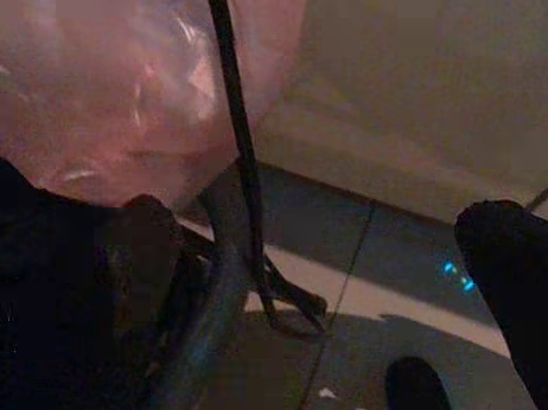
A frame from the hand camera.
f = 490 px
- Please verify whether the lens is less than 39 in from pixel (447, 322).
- Yes.
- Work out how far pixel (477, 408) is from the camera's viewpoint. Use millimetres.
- Roughly 567 mm.
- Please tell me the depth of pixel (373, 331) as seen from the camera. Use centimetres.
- Roughly 60.7 cm.
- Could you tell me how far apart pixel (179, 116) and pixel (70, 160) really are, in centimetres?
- Roughly 4.2 cm.
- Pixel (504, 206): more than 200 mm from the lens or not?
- No.
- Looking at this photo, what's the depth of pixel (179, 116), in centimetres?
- Roughly 18.3 cm.
